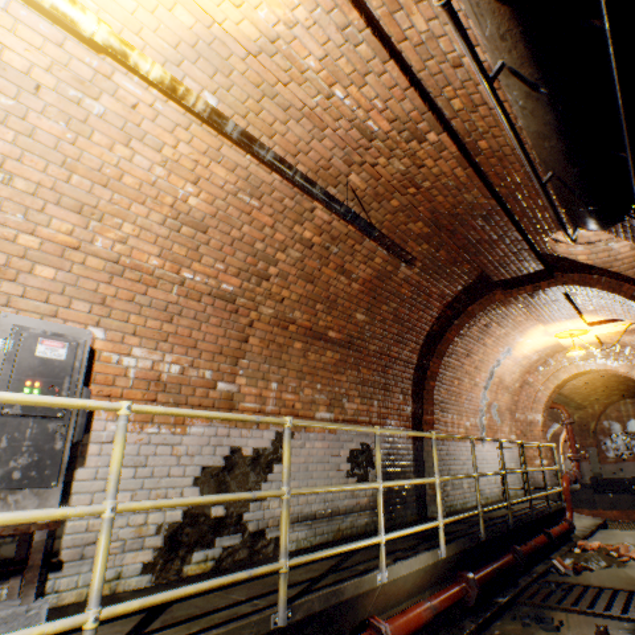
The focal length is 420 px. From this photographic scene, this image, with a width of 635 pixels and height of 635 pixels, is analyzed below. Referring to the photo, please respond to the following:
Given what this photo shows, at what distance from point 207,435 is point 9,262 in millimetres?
2223

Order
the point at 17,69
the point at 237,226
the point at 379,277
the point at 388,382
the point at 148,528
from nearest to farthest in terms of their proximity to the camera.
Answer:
the point at 17,69 → the point at 148,528 → the point at 237,226 → the point at 379,277 → the point at 388,382

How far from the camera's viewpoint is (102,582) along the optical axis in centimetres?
215

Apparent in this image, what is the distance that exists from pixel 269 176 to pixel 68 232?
179 centimetres

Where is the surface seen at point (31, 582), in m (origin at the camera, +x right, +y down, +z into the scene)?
(-1.80, 1.68, 2.89)

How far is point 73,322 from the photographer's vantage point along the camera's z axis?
142 inches

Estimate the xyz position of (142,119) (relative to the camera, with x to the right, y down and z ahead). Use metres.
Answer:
(-1.35, -1.55, 3.43)

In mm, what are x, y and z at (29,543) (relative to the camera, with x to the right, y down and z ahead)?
(-1953, 1547, 3129)

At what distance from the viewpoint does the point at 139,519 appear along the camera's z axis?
147 inches

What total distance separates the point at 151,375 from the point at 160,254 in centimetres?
111

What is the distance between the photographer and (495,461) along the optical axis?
10290 mm

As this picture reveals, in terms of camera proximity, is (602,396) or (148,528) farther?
(602,396)

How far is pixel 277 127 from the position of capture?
3834 millimetres

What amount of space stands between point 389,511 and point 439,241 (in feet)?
13.6

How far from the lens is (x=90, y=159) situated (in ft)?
11.2

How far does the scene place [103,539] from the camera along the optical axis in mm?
2199

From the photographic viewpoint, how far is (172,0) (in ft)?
9.47

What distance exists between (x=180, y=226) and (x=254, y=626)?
126 inches

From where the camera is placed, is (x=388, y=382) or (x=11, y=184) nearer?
(x=11, y=184)

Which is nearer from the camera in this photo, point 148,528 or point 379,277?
point 148,528

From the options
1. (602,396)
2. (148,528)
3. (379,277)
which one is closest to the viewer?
(148,528)

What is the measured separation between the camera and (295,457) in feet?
17.0

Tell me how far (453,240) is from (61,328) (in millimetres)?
4549
